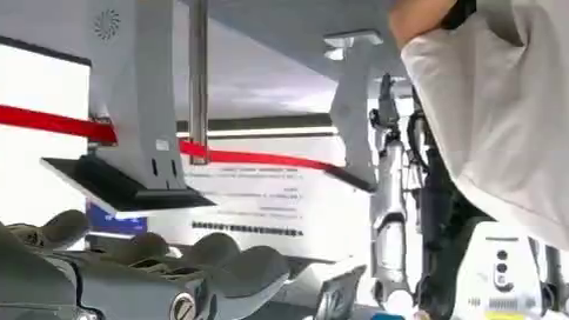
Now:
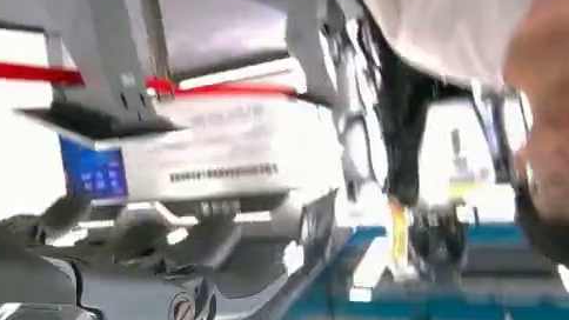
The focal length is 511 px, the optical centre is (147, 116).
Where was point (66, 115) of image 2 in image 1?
[92, 172]
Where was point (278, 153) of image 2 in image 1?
[306, 222]
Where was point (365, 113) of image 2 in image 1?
[405, 214]
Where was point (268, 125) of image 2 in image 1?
[301, 188]
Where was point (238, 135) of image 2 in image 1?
[267, 196]
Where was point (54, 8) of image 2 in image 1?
[100, 61]
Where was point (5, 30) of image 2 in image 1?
[53, 57]
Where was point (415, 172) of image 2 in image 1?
[452, 289]
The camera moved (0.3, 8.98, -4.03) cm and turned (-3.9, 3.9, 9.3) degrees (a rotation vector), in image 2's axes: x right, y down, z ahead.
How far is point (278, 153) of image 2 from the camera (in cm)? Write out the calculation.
Match in image 1: (306, 222)
Lens distortion: small
With the camera's turn undone = (306, 222) rotated by (3.9, -3.9, -9.3) degrees = (279, 161)
Parallax in y = 161 − 153 = 8 px, too small to triangulate
Estimated depth ≈ 720.2 cm
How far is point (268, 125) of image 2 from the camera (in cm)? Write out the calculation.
Match in image 1: (301, 188)
Lens distortion: small
With the camera's turn undone = (301, 188) rotated by (3.9, -3.9, -9.3) degrees = (270, 130)
Parallax in y = 130 − 125 = 5 px, too small to triangulate
Estimated depth ≈ 725.7 cm
